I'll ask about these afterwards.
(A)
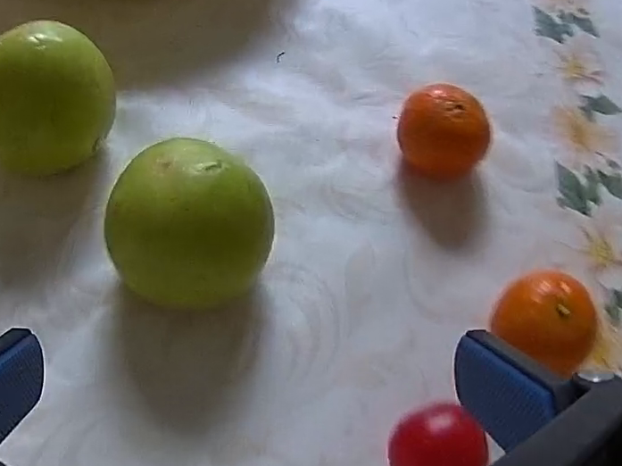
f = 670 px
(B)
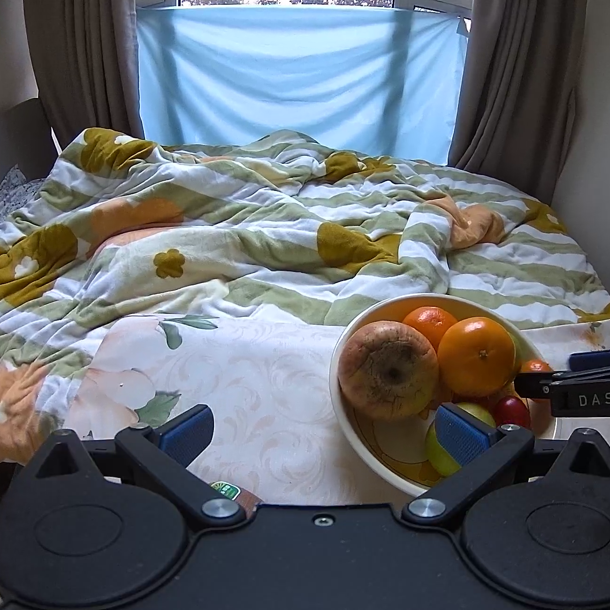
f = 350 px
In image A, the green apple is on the left.
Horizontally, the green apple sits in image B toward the right.
